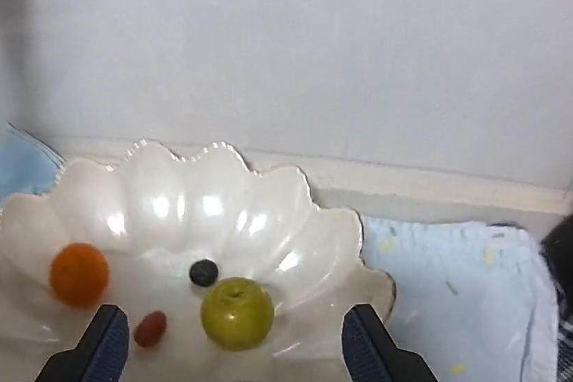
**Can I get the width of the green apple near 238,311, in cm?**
The span of the green apple near 238,311 from edge to edge is 4.6cm.

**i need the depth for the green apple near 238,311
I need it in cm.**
The green apple near 238,311 lies at roughly 25.5cm from the camera.

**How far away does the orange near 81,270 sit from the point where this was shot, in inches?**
From the viewpoint of this photo, the orange near 81,270 is 11.2in away.

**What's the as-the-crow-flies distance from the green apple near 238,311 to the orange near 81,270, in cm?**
The distance separating the green apple near 238,311 and the orange near 81,270 is roughly 11.6cm.

